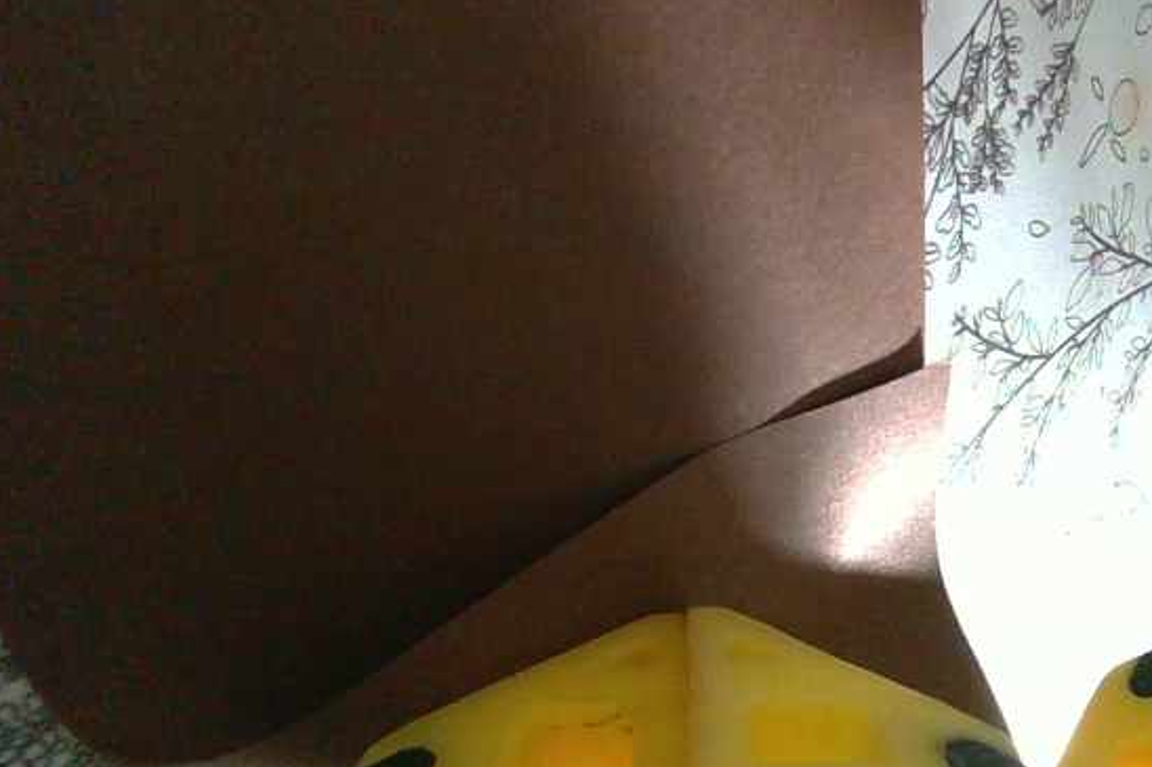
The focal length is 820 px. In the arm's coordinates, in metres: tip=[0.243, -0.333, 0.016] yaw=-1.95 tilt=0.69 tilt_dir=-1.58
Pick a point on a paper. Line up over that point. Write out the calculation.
Paper: pixel (1132, 32)
Where the gripper would land: (678, 646)
Offset right in the picture ≈ 0.088 m
Offset up in the picture ≈ 0.074 m
Picture right, in the arm's axes = (cos(yaw), sin(yaw)) = (cos(-1.95), sin(-1.95)) = (-0.370, -0.929)
Picture up, in the arm's axes = (-sin(yaw), cos(yaw)) = (0.929, -0.370)
Move = offset right × picture right + offset up × picture up = 0.088 × (-0.370, -0.929) + 0.074 × (0.929, -0.370) = (0.036, -0.109) m
New position = tip + move = (0.243, -0.333) + (0.036, -0.109) = (0.279, -0.442) m
Length of the move = √(0.036² + (-0.109)²) = 0.115 m
Already lined up (within 0.02 m)? 0.115 ≥ 0.02, so no
